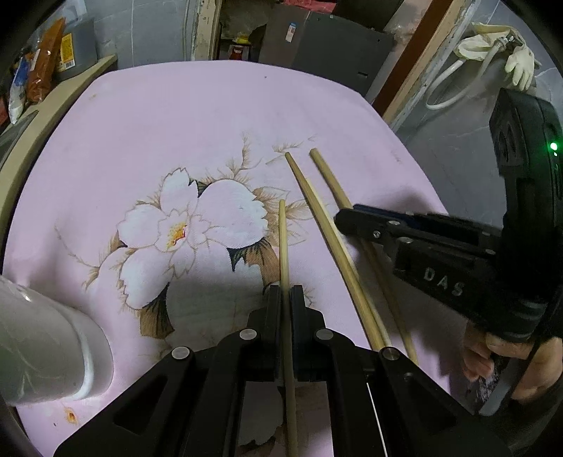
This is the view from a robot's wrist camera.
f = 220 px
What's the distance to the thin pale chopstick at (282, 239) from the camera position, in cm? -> 13.8cm
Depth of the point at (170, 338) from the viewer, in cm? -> 9.3cm
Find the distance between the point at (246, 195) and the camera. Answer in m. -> 0.144m
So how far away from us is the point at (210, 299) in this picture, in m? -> 0.109m
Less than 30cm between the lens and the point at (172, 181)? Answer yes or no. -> yes
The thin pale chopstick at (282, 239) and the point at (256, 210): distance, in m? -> 0.026m
